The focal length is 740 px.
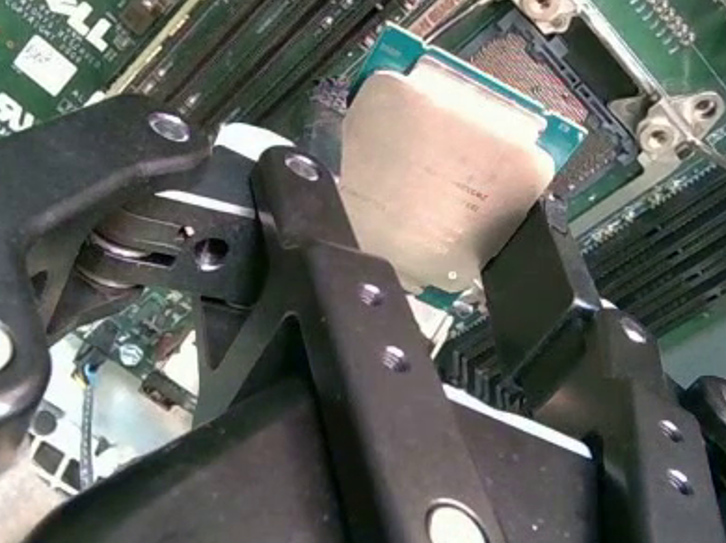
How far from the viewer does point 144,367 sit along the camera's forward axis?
9.81 inches

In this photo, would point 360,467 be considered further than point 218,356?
No

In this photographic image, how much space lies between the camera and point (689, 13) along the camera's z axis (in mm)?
165

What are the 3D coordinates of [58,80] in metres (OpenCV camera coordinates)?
(-0.079, -0.050, 0.188)

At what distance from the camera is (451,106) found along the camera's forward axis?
0.446ft

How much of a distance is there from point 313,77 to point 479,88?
0.056 meters

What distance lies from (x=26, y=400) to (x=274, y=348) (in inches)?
1.39

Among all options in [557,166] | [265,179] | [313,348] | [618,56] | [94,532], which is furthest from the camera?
[618,56]

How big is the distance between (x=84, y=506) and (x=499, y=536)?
0.036 meters

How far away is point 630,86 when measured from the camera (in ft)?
0.580

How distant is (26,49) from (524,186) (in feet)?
0.426

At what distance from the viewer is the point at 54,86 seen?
19.0cm

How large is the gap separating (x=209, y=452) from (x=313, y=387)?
0.052 ft

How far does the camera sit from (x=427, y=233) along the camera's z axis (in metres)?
0.151

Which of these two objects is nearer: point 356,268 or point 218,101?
point 356,268

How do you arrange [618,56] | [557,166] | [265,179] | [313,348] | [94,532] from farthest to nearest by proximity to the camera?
[618,56] > [557,166] > [265,179] > [313,348] > [94,532]

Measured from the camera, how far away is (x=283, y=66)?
7.01 inches

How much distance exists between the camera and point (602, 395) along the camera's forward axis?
0.332ft

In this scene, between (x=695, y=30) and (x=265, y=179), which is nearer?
(x=265, y=179)

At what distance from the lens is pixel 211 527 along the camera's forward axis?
0.204 ft

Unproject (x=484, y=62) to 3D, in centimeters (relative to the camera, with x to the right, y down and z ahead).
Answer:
(2.9, -5.0, 17.3)

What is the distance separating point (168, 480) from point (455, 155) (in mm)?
93

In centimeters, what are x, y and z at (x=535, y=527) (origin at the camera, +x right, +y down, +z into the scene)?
(1.8, 2.6, 7.7)
